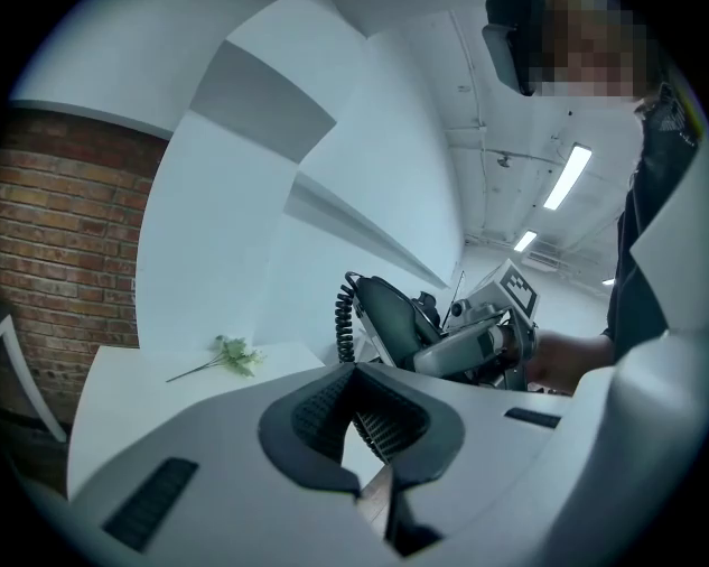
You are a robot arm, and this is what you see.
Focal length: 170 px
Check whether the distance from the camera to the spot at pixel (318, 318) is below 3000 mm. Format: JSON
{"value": true}
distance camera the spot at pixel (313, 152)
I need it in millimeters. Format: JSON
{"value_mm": 556}
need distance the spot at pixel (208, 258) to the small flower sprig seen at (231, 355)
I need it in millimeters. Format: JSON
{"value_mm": 313}
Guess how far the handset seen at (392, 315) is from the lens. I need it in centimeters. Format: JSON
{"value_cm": 15.5}
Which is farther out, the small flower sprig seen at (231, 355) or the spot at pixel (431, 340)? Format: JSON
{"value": "small flower sprig seen at (231, 355)"}
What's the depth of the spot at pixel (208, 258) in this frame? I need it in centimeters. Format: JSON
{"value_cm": 40.6}
